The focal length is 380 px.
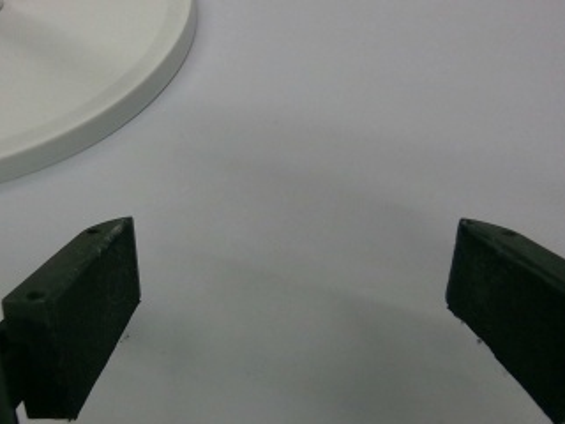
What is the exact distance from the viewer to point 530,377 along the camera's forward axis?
73 mm

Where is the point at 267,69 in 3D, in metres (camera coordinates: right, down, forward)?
(-0.007, -0.063, 0.171)

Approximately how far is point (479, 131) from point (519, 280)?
0.343 feet

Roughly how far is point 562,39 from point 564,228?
4.42 inches

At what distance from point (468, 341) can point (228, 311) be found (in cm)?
7.3

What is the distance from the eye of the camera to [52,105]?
143mm

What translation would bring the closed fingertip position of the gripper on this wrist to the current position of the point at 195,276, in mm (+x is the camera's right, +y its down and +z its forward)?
(-30, 12, 8)

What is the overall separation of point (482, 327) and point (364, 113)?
102 mm

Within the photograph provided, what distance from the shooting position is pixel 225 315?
11.6 centimetres

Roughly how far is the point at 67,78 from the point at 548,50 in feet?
0.720

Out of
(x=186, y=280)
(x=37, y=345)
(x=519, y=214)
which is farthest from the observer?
(x=519, y=214)

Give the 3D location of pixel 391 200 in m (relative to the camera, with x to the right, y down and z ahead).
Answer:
(0.039, -0.004, 0.141)

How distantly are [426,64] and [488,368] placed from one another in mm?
131

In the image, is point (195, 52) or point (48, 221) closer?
point (48, 221)

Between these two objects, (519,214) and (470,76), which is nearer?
(519,214)

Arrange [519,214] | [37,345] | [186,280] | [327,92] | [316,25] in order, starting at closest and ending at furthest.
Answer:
[37,345] → [186,280] → [519,214] → [327,92] → [316,25]

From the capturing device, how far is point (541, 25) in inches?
7.91

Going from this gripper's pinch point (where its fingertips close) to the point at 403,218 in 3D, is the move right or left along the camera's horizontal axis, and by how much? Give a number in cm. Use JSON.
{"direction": "right", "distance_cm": 4.1}

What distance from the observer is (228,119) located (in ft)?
0.507

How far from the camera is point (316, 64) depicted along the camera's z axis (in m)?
0.175

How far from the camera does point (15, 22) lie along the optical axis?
0.551 ft

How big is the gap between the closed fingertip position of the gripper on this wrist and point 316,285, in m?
0.020

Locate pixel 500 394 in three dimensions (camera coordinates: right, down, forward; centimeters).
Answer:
(6.1, 5.1, 11.1)

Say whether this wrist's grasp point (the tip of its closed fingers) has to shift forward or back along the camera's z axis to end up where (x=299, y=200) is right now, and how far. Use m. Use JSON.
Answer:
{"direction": "forward", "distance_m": 0.025}

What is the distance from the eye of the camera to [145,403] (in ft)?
0.334

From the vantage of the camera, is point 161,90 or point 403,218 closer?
point 403,218

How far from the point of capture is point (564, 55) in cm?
18.9
